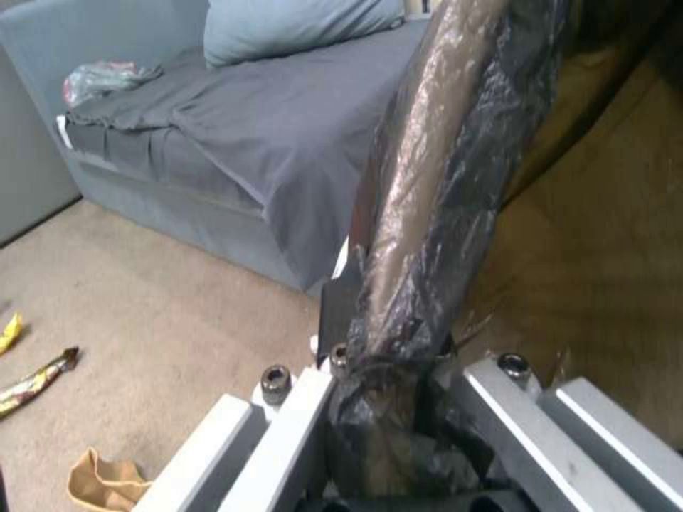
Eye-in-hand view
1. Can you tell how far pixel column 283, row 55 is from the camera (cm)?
108 centimetres, roughly.
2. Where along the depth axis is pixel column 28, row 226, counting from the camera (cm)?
145 centimetres from the camera.
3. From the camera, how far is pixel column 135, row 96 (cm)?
111 centimetres from the camera.
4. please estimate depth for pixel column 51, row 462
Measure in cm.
I'd estimate 64 centimetres.
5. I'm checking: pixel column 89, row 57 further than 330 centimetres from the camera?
no
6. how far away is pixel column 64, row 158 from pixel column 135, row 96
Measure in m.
The distance is about 0.60 metres.
